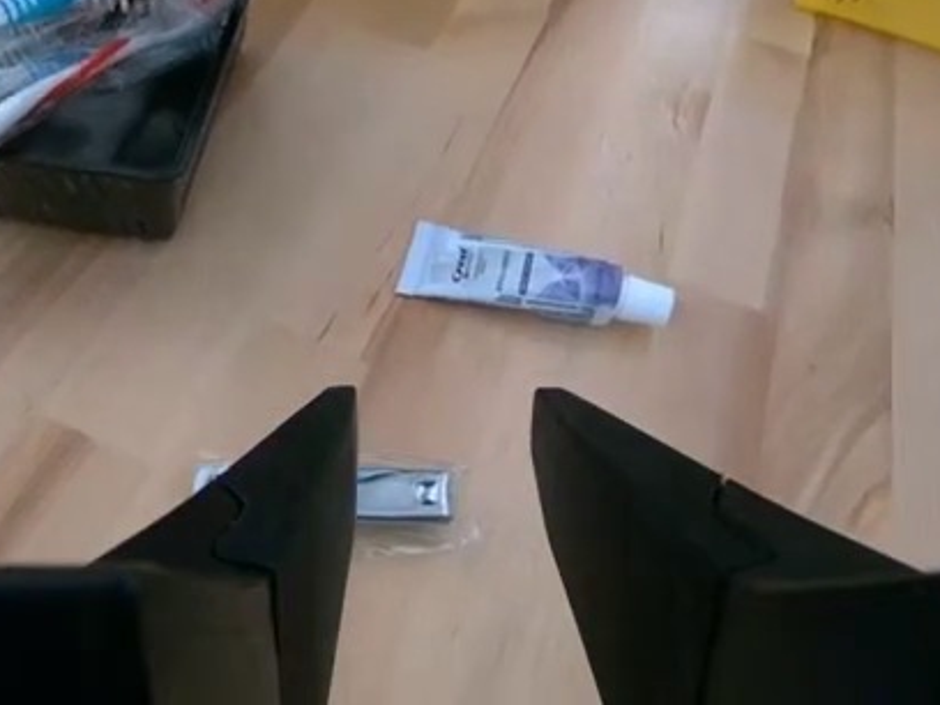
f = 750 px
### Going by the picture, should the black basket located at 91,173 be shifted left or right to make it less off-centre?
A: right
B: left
A

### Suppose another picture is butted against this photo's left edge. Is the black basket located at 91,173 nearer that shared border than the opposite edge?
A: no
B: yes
B

